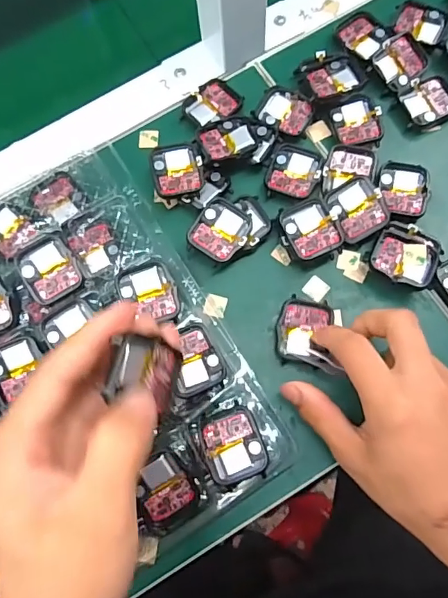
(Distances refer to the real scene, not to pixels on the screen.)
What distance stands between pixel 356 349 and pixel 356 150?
0.536 feet

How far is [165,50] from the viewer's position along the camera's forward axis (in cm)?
42.1

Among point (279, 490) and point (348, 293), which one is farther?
point (348, 293)

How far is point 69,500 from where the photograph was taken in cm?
18.8

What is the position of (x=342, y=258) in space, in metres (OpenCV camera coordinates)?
(0.088, -0.030, 0.351)

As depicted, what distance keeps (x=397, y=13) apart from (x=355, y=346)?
11.67 inches

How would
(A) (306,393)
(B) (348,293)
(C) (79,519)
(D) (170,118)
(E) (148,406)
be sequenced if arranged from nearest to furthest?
(C) (79,519), (E) (148,406), (A) (306,393), (B) (348,293), (D) (170,118)

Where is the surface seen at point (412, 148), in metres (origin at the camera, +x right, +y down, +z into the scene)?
(0.147, -0.117, 0.372)

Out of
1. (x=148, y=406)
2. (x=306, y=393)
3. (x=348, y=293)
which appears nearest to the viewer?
(x=148, y=406)

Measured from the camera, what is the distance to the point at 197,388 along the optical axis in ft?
1.024

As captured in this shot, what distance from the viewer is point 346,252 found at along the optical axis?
353 millimetres

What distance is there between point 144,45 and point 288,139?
0.548 feet

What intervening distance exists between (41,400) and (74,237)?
0.176m

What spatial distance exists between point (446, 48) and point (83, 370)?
1.232 feet

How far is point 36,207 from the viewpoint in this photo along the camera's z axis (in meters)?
0.360

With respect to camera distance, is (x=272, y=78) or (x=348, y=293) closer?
(x=348, y=293)

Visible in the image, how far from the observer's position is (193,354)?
0.315 m

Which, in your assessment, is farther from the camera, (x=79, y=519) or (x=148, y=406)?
(x=148, y=406)

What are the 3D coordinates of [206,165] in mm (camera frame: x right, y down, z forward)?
(-13, -102, 362)

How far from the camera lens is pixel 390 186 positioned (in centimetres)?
35.9

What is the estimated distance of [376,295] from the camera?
347 millimetres

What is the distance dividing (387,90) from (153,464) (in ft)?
1.089

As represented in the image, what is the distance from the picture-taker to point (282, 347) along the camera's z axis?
328mm
